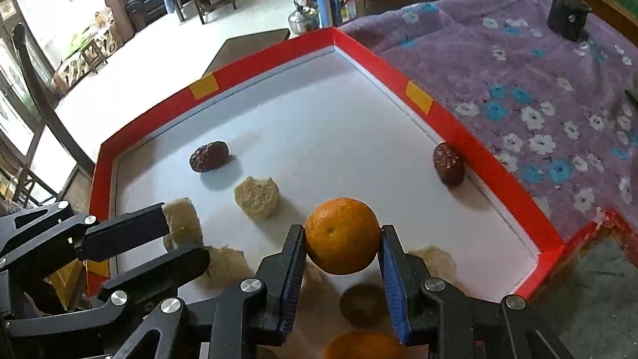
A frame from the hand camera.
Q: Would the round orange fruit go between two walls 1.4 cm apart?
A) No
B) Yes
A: A
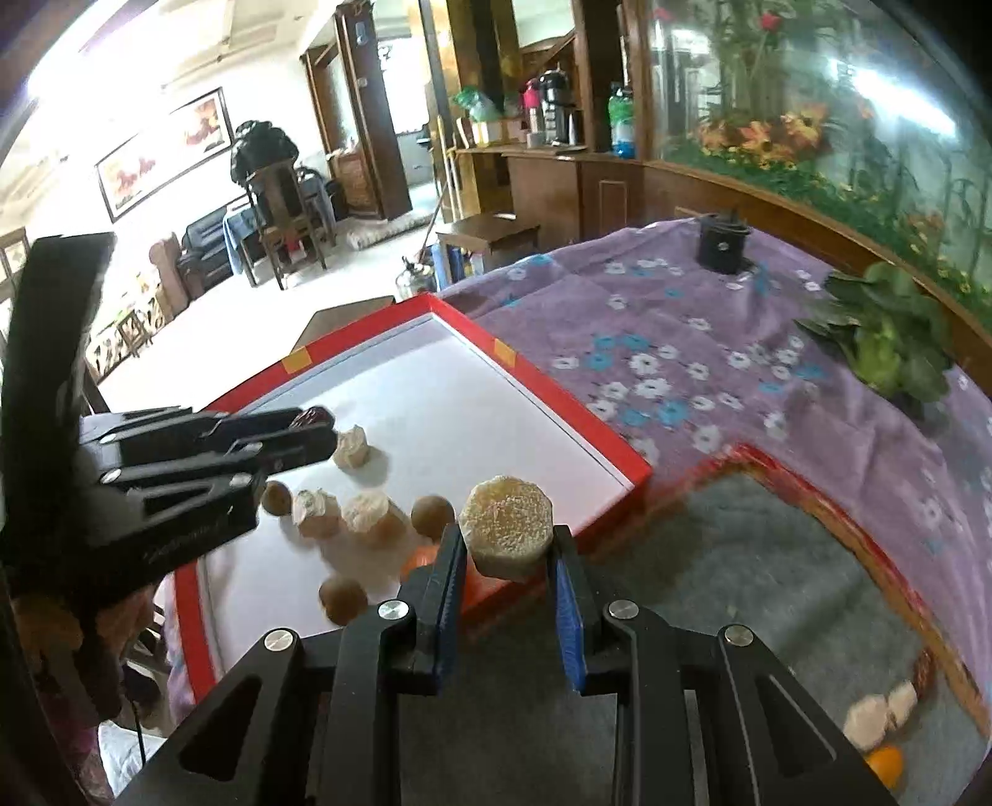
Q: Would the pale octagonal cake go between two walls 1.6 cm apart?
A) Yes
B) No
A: B
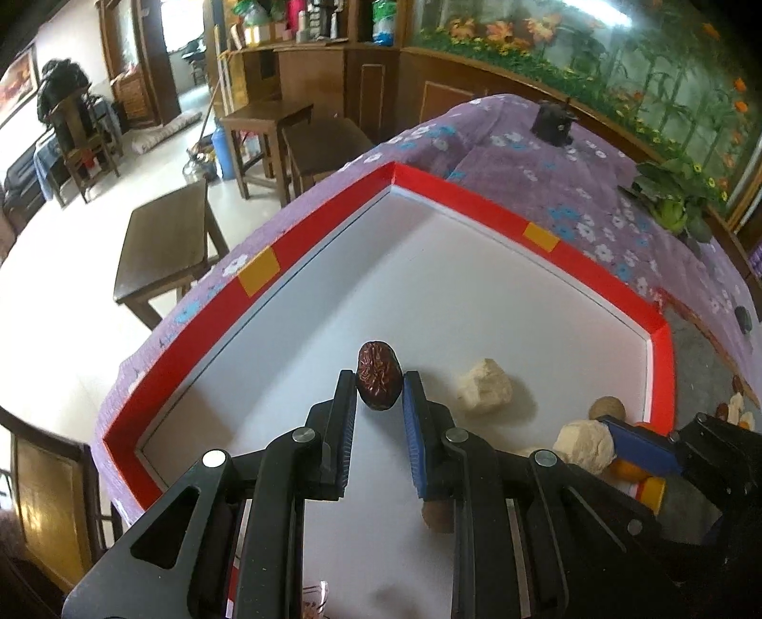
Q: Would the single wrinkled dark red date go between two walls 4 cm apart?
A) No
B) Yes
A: B
